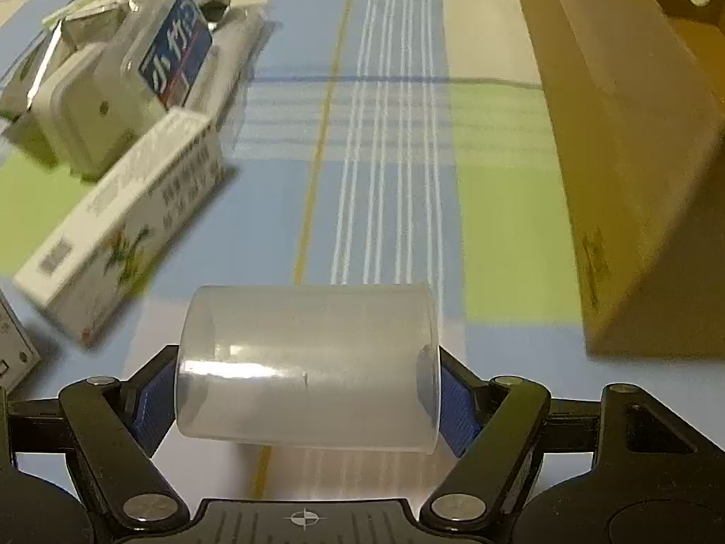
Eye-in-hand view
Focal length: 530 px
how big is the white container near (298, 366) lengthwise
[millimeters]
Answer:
approx. 64 mm
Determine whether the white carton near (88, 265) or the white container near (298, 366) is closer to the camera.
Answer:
the white container
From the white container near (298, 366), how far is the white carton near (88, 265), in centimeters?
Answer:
approx. 13.3 cm
